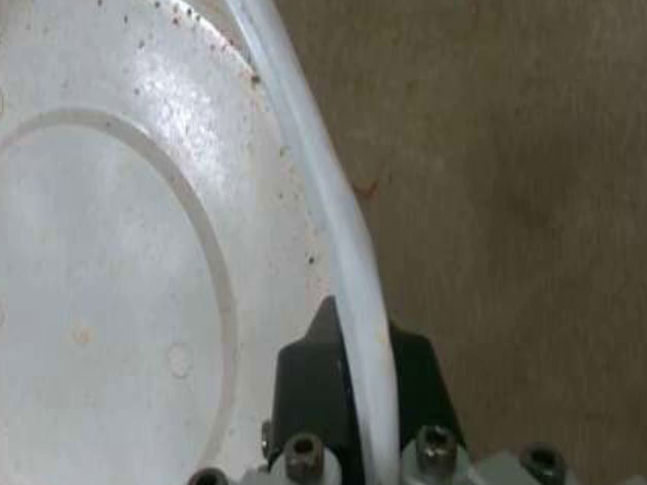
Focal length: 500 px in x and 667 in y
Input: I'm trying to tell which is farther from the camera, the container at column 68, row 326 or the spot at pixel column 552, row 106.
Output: Probably the spot at pixel column 552, row 106.
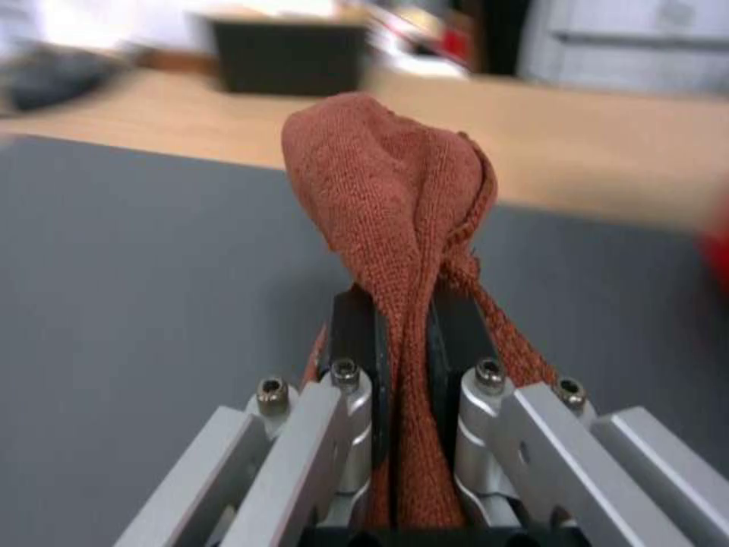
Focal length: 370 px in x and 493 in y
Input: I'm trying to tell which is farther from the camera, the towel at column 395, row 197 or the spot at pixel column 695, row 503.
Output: Probably the towel at column 395, row 197.
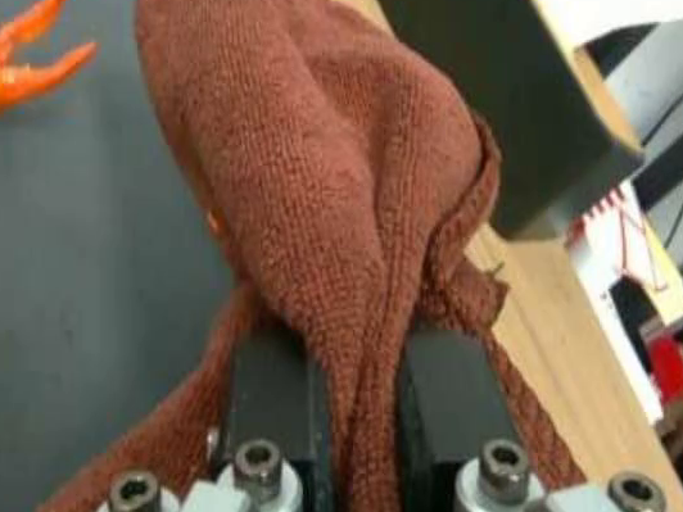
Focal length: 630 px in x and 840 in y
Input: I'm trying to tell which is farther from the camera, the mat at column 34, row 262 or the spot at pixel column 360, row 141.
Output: Probably the mat at column 34, row 262.
